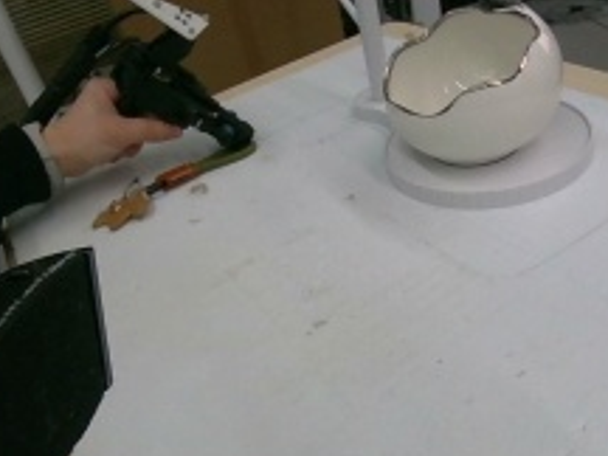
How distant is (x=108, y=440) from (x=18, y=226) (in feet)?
1.069

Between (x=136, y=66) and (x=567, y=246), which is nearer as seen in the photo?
(x=567, y=246)

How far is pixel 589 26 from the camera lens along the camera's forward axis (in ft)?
7.663

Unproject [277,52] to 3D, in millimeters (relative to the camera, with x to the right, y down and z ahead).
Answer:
(-82, -557, 1960)

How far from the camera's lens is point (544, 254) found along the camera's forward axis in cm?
39.2

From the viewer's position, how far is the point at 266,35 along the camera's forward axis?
192.4 cm

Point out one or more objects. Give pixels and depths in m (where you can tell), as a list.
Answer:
- keychain [156, 190]: 0.594 m
- egg-shaped white bowl [468, 83]

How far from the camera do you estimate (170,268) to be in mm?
482

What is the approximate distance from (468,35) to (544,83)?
0.102m

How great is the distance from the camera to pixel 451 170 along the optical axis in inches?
18.54

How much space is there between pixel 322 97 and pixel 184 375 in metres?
0.399

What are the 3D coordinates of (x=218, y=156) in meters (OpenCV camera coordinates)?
(-0.083, -0.070, 0.607)

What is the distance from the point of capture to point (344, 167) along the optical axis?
1.790ft

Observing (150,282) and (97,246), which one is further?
(97,246)

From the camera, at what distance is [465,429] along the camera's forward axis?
0.301 meters

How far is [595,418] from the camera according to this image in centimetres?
28.8

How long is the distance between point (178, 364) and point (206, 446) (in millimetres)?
71
